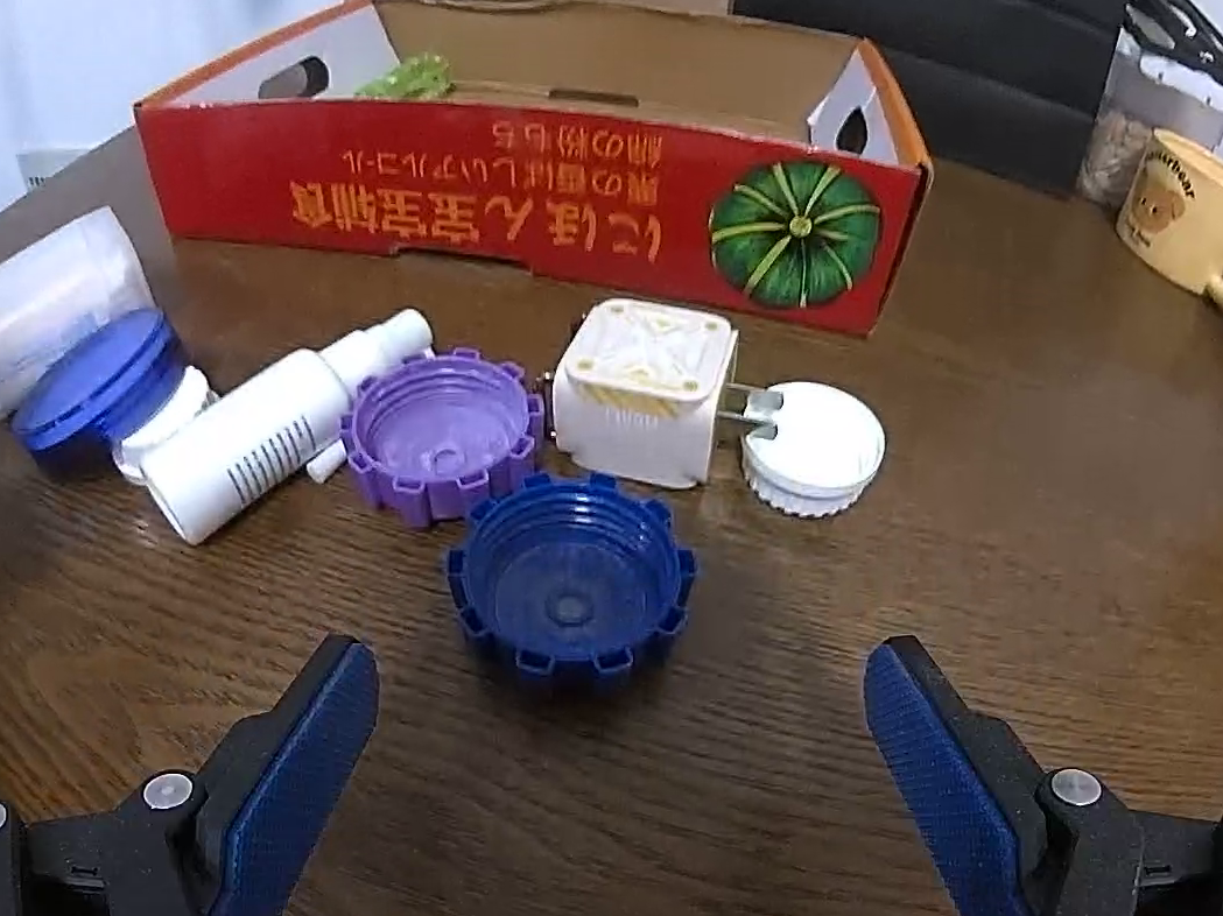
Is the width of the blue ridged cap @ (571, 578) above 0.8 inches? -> yes
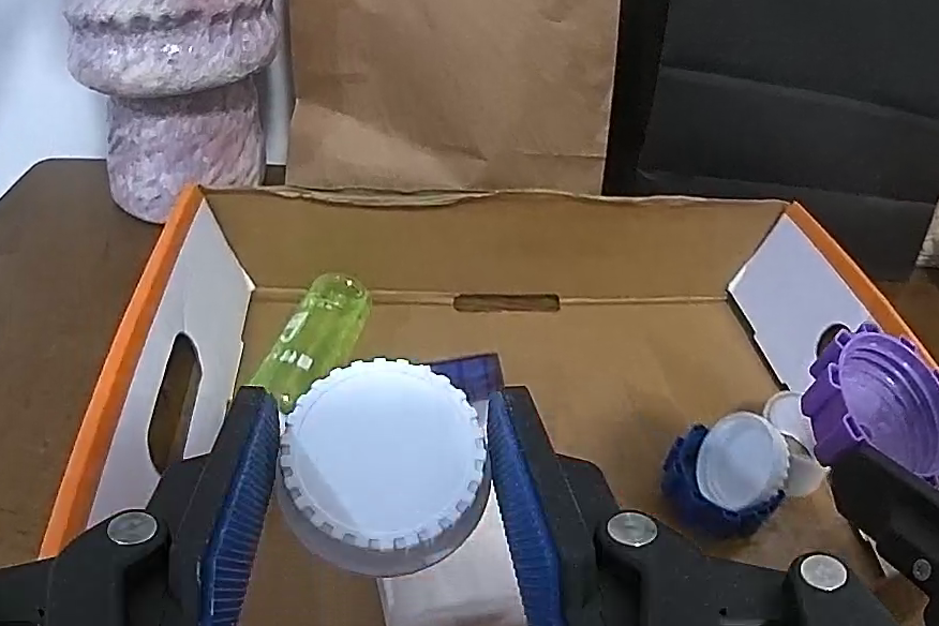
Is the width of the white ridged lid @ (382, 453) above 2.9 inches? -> no
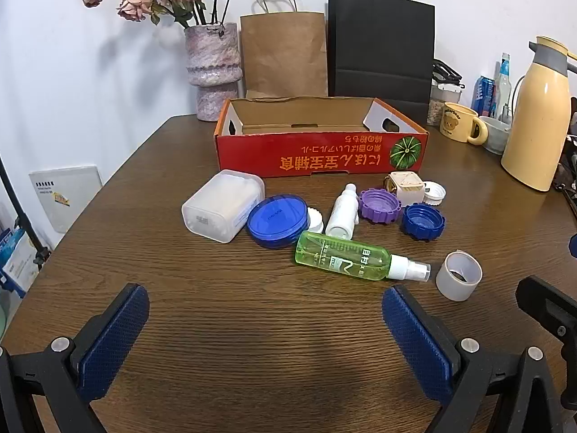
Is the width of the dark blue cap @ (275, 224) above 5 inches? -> no
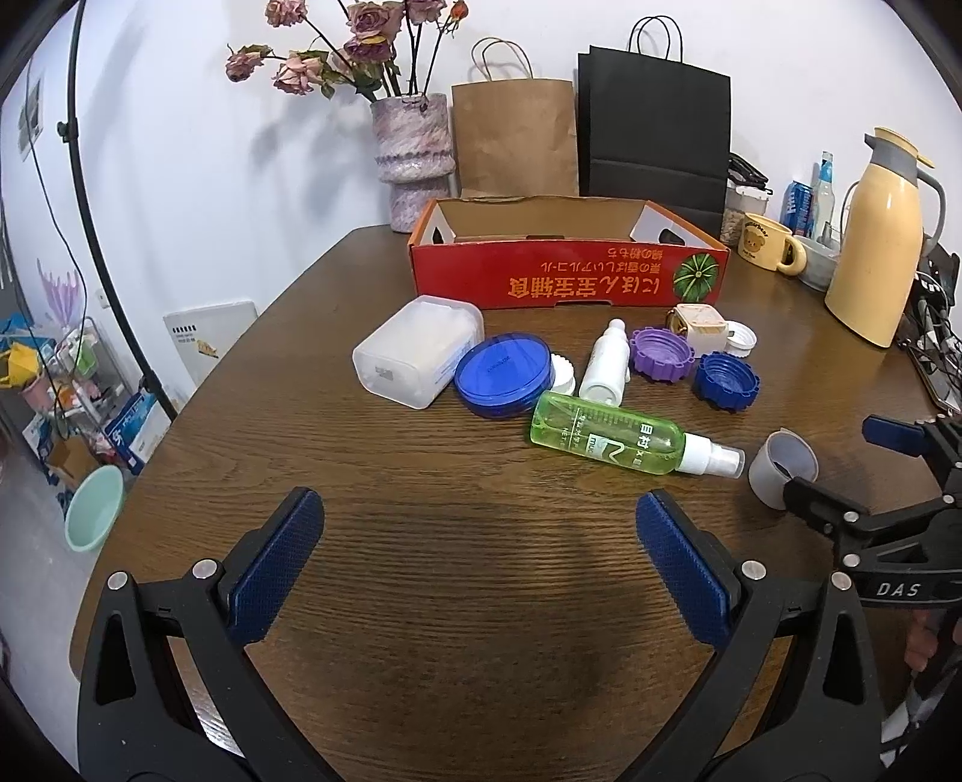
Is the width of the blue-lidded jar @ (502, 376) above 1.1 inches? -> yes
